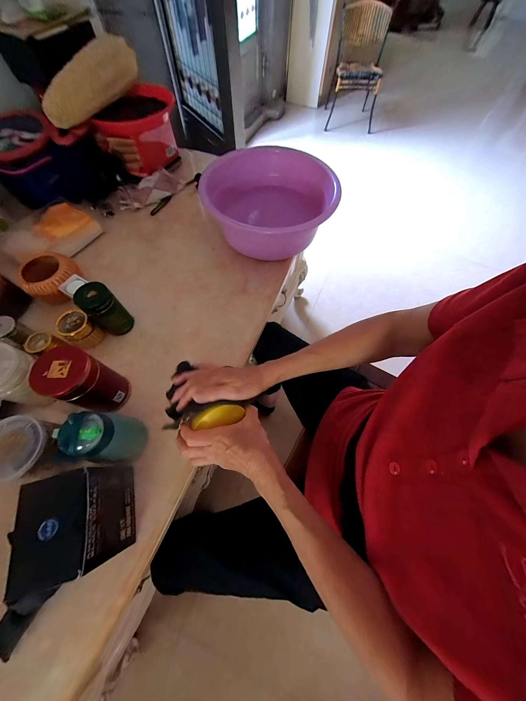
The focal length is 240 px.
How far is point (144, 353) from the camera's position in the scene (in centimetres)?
55.2

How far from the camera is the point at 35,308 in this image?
588 mm

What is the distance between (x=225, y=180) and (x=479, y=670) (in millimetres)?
872

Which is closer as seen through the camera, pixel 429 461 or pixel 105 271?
pixel 429 461

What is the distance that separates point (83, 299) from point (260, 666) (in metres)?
1.170

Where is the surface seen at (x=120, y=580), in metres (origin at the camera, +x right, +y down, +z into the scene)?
(-0.222, 0.358, 0.371)

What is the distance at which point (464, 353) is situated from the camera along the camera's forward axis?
0.232m

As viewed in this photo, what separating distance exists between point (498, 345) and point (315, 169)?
70.7cm

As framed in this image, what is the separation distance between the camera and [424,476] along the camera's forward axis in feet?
0.754

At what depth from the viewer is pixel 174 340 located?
55.7 centimetres

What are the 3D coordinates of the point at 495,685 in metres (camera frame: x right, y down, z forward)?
(0.130, 0.187, 0.133)

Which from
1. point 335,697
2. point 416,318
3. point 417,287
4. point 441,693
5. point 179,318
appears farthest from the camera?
point 417,287

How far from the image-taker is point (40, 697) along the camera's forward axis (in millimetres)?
321

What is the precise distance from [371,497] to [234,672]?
0.967 meters

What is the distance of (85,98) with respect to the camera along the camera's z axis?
0.618 metres

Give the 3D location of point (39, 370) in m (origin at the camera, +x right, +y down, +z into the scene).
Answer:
(-0.333, 0.030, 0.356)

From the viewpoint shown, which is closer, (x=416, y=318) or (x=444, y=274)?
(x=416, y=318)

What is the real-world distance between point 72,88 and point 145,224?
0.327m

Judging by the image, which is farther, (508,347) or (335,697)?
(335,697)

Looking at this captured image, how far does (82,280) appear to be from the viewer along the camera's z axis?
20.83 inches

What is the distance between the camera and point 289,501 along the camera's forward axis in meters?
0.277

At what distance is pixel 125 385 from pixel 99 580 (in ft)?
1.003

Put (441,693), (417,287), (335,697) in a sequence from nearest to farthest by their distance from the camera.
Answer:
(441,693) → (335,697) → (417,287)
